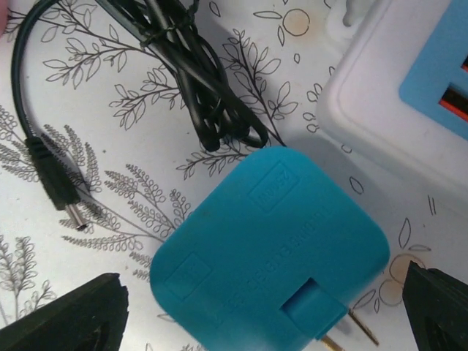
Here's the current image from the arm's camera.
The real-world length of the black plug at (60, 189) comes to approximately 0.036 meters.
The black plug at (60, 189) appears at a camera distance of 0.105 meters.
